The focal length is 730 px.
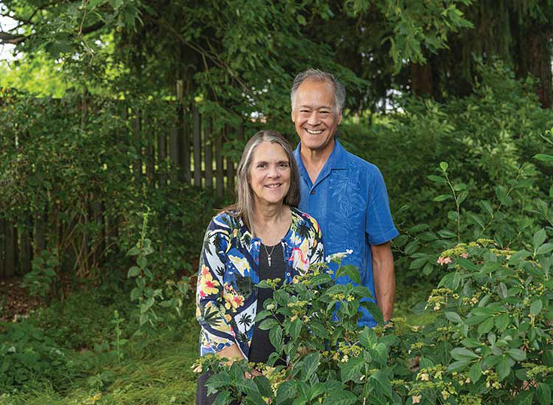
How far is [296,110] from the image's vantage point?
2.64 metres

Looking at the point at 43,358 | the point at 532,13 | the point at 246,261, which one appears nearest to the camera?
the point at 246,261

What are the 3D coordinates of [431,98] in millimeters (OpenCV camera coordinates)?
(1942, -1304, 9102)

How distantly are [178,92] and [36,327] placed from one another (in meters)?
3.20

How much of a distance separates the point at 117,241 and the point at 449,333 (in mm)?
4966

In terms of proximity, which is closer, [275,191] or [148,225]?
[275,191]

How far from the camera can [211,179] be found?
823cm

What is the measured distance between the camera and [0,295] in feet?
24.3

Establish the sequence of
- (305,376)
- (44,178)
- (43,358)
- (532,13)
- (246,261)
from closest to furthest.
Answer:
1. (305,376)
2. (246,261)
3. (43,358)
4. (44,178)
5. (532,13)

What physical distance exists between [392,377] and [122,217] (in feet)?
18.3

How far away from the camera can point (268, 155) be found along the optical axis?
2.47m

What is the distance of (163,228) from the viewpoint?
679cm

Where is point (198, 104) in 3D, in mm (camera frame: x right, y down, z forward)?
(-770, -962, 7180)

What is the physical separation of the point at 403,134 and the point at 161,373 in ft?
12.4

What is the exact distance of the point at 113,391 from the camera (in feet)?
14.8

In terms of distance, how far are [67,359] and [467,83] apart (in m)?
7.62

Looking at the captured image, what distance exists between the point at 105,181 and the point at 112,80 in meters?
0.97

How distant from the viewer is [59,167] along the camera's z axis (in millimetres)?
6215

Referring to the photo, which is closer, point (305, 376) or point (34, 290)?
point (305, 376)

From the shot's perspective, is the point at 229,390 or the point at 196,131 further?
the point at 196,131

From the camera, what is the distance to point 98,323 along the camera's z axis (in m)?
6.28

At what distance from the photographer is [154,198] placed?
22.1ft

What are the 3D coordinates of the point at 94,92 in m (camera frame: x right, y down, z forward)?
(-1.72, -1.03, 6.86)
